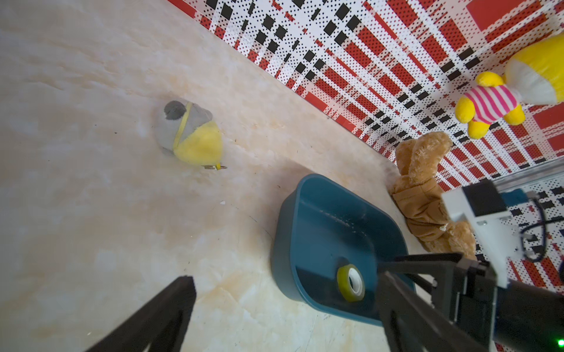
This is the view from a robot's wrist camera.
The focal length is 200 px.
1. Is the separation between the box @ (307, 213) and the tool tip below 10 centimetres? True or false?
false
2. tool tip to the roll @ (351, 282), distance please
A rough figure will do. Write numbers in words.
twenty-eight centimetres
